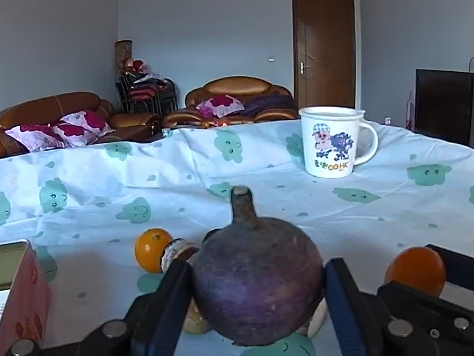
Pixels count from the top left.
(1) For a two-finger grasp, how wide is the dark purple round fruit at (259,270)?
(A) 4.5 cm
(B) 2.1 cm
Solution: (A)
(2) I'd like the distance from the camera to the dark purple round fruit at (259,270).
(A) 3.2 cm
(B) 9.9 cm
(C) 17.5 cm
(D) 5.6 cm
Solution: (B)
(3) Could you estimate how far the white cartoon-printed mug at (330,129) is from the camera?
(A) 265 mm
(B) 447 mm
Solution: (B)
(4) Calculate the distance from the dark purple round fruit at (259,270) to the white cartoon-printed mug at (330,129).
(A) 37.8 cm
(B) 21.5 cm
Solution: (A)
